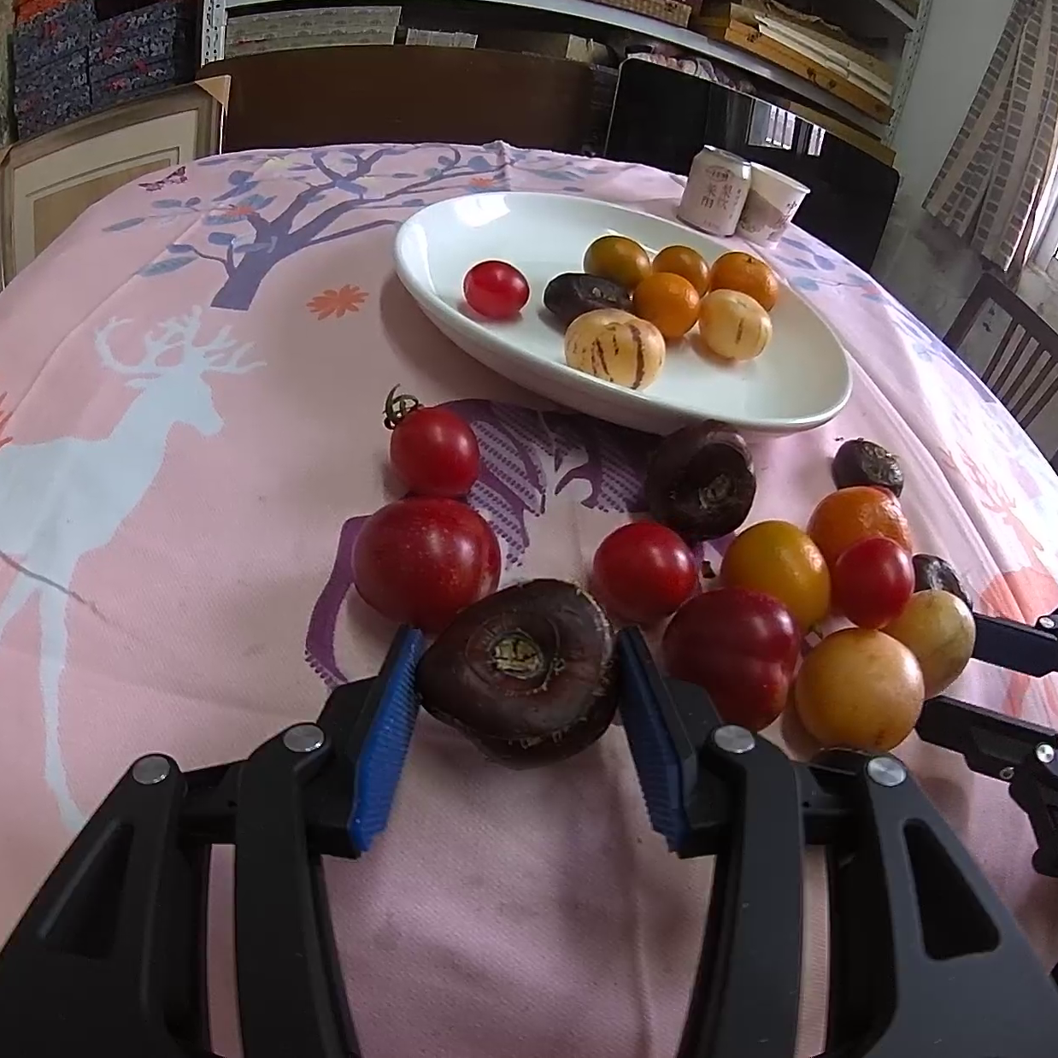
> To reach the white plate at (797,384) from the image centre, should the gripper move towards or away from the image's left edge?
away from
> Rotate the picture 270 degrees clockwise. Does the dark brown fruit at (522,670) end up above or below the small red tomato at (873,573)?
below
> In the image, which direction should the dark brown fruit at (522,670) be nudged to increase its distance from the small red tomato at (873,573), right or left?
left
